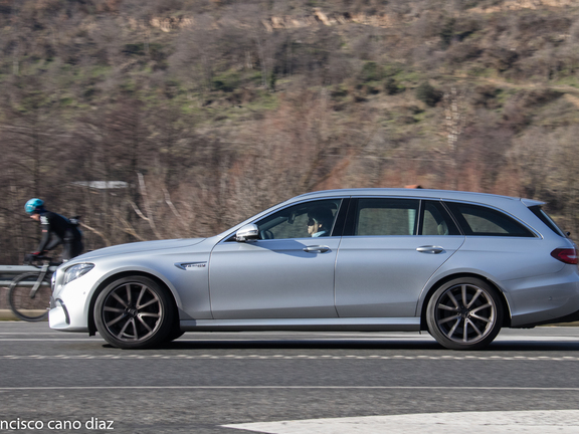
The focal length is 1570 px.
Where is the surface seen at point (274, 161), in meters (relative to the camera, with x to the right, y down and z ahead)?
(-0.55, -2.10, 59.06)

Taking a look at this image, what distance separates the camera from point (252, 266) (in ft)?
48.4

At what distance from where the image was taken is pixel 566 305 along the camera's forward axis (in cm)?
1473

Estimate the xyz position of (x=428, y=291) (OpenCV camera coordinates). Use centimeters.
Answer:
(131, 71, 1479)

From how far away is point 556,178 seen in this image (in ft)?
261

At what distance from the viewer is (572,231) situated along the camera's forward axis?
217ft

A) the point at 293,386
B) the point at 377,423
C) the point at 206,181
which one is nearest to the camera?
the point at 377,423

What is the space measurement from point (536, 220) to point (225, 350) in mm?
3263

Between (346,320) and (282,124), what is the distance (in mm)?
53750

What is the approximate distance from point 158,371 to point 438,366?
94.8 inches

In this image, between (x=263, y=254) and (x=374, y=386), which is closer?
(x=374, y=386)

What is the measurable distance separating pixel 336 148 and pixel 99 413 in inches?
2218

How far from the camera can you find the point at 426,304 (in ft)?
48.7

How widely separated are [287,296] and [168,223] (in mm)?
41070

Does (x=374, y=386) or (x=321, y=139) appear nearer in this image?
(x=374, y=386)

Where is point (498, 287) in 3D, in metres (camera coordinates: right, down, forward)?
(1.96, 0.67, 14.75)

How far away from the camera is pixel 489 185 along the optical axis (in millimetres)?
71608

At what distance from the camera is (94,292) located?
14816 millimetres

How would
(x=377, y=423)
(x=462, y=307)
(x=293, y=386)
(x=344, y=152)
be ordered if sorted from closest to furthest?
(x=377, y=423)
(x=293, y=386)
(x=462, y=307)
(x=344, y=152)

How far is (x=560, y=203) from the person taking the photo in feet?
246

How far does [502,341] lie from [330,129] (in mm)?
53187

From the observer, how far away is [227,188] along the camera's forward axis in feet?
177

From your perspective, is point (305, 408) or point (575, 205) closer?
point (305, 408)
